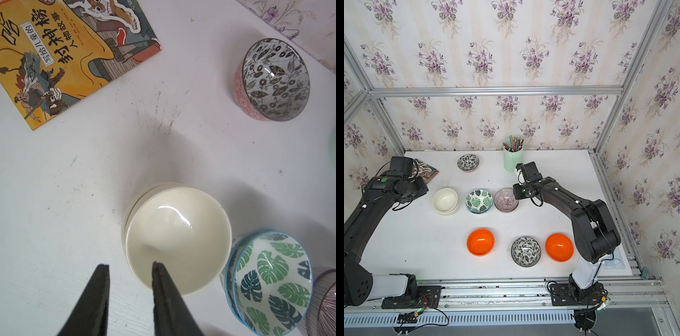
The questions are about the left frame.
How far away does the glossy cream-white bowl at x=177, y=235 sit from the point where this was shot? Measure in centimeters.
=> 25 cm
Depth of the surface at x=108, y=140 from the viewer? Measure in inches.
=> 10 in
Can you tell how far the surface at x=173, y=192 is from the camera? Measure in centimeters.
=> 21 cm
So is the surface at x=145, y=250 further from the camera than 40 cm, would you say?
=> No
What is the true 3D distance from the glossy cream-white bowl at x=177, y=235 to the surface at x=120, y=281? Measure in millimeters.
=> 104 mm
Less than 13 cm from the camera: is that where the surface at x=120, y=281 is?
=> No
